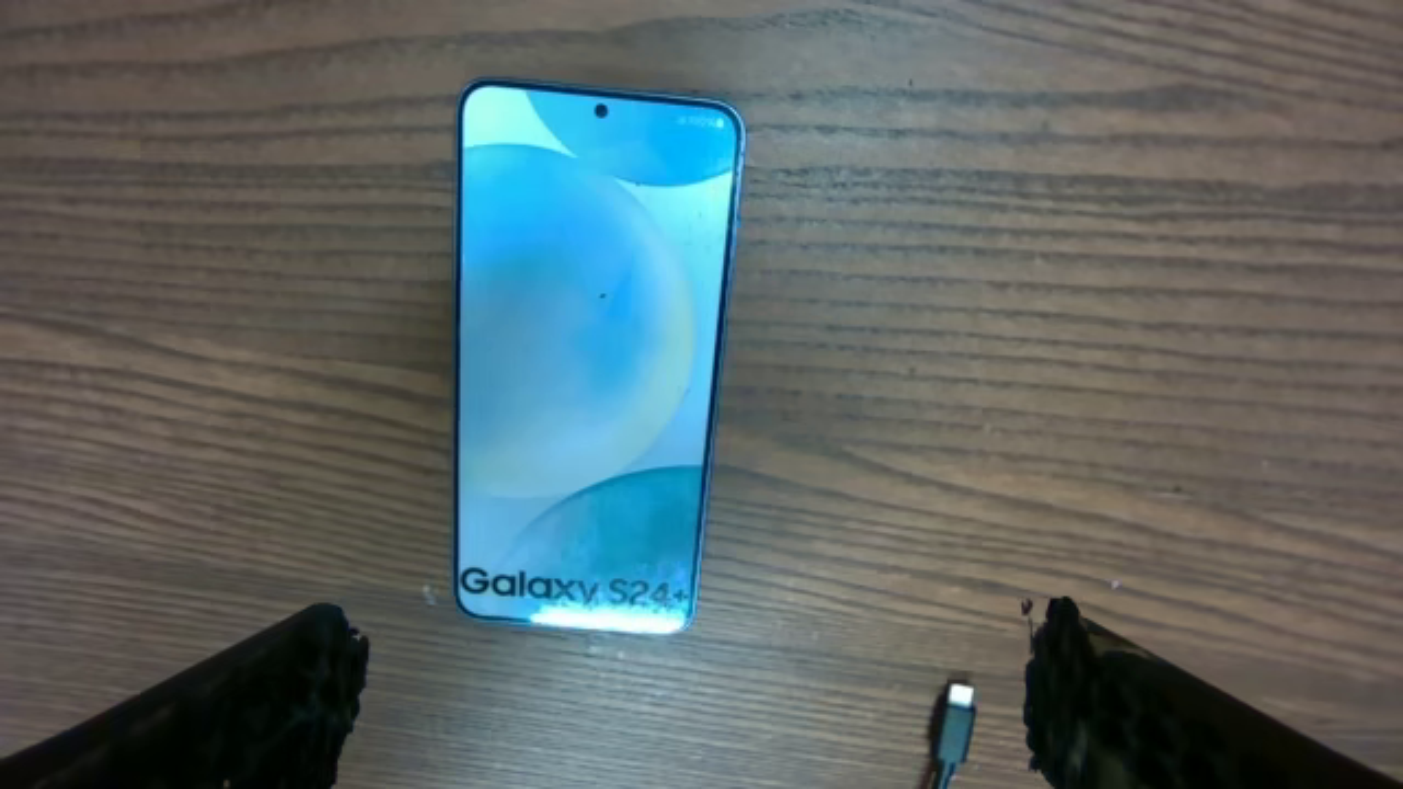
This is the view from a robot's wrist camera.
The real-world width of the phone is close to 73 millimeters.
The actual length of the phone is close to 156 millimeters.
